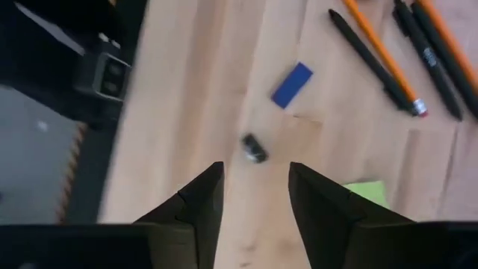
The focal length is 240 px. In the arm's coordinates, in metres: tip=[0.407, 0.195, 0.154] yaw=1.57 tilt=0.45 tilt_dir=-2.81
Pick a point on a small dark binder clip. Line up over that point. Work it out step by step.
Small dark binder clip: pixel (254, 148)
Spot straight below the gripper: (270, 159)
Gap right in the picture ≈ -0.018 m
Gap up in the picture ≈ 0.013 m
Picture right, in the arm's axes = (cos(yaw), sin(yaw)) = (cos(1.57), sin(1.57)) = (0.001, 1.000)
Picture up, in the arm's axes = (-sin(yaw), cos(yaw)) = (-1.000, 0.001)
Move = gap right * picture right + gap up * picture up = -0.018 * (0.001, 1.000) + 0.013 * (-1.000, 0.001) = (-0.013, -0.018) m
Goal = tip + move = (0.407, 0.195) + (-0.013, -0.018) = (0.394, 0.177) m
Distance to move = sqrt((-0.013)^2 + (-0.018)^2) = 0.022 m
Lined up before moving (within 0.02 m)? 0.022 >= 0.02, so no
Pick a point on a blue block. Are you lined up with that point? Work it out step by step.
Blue block: pixel (290, 84)
Spot straight below the gripper: (270, 159)
Gap right in the picture ≈ 0.022 m
Gap up in the picture ≈ 0.082 m
Picture right, in the arm's axes = (cos(yaw), sin(yaw)) = (cos(1.57), sin(1.57)) = (0.001, 1.000)
Picture up, in the arm's axes = (-sin(yaw), cos(yaw)) = (-1.000, 0.001)
Move = gap right * picture right + gap up * picture up = 0.022 * (0.001, 1.000) + 0.082 * (-1.000, 0.001) = (-0.082, 0.022) m
Goal = tip + move = (0.407, 0.195) + (-0.082, 0.022) = (0.325, 0.217) m
Distance to move = sqrt((-0.082)^2 + 0.022^2) = 0.085 m
Lined up (within 0.02 m)? 0.085 >= 0.02, so no
